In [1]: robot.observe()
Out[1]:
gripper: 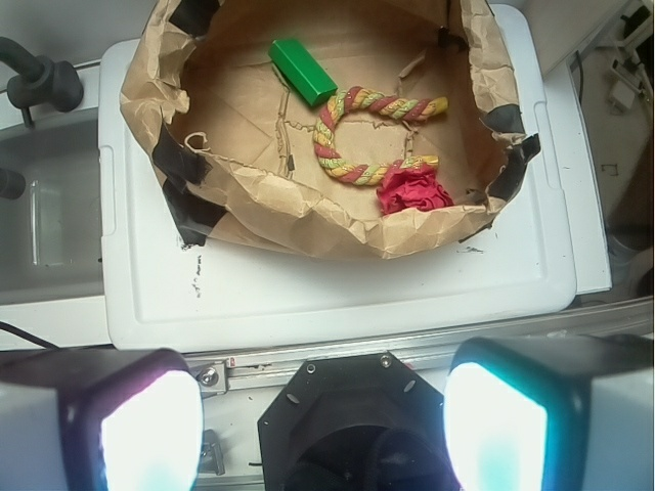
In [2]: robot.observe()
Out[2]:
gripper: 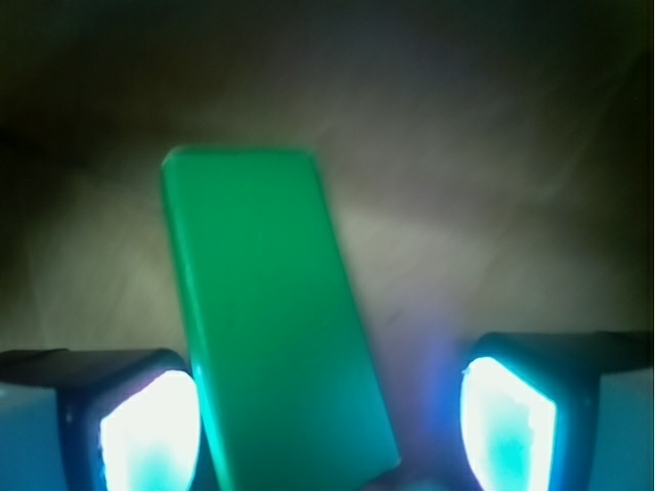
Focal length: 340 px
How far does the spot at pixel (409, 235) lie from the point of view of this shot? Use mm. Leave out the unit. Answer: 69
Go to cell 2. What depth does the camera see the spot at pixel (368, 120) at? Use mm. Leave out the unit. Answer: 70
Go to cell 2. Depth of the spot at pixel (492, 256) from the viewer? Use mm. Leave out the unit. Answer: 67
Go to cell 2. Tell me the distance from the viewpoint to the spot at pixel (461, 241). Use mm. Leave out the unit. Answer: 68
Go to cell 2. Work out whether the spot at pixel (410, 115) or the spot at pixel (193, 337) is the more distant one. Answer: spot at pixel (410, 115)
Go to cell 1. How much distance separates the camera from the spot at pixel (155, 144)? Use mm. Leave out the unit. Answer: 199
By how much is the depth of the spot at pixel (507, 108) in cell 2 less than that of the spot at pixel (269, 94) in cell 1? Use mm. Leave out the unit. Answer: 228
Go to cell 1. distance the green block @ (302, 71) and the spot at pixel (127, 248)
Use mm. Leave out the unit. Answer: 209
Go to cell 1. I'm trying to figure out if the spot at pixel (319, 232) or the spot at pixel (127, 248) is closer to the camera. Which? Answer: spot at pixel (319, 232)
